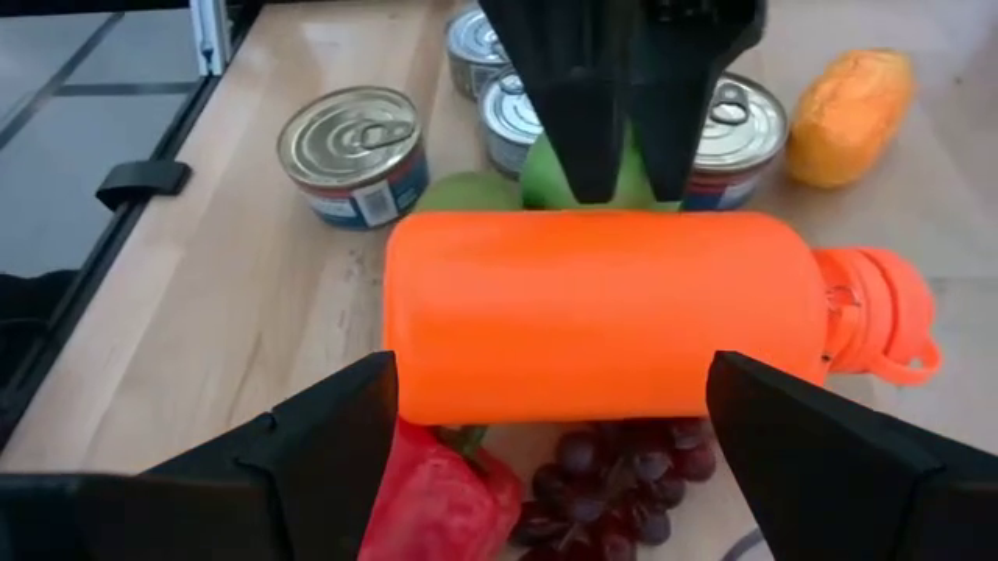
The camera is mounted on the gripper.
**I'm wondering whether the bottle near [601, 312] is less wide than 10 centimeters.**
Yep.

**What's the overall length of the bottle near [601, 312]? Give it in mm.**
It's 184 millimeters long.

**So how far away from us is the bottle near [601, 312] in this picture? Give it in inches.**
The bottle near [601, 312] sits about 5.9 inches away.

